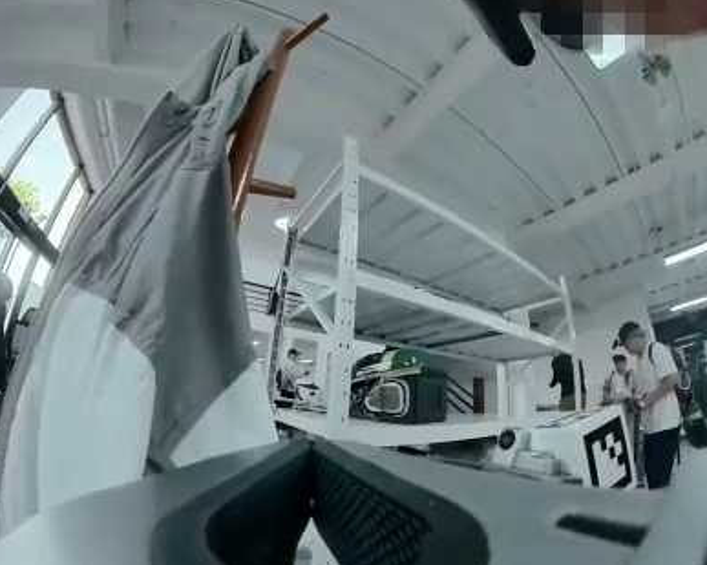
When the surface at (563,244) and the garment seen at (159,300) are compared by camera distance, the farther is the surface at (563,244).
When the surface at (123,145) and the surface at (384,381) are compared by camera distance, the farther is the surface at (123,145).
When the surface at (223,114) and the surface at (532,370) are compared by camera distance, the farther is the surface at (532,370).
